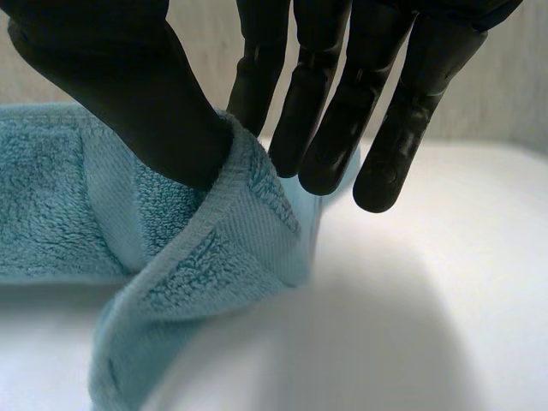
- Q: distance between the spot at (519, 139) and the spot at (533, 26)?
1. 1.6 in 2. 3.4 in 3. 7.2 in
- 3.
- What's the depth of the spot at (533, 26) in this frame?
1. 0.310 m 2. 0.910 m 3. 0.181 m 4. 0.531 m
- 4.
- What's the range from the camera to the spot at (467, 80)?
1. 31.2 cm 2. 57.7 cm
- 2.
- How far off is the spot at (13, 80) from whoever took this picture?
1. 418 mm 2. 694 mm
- 2.
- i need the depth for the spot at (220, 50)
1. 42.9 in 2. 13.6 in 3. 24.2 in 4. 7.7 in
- 3.
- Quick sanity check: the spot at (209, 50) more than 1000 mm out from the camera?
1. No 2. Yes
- 1.
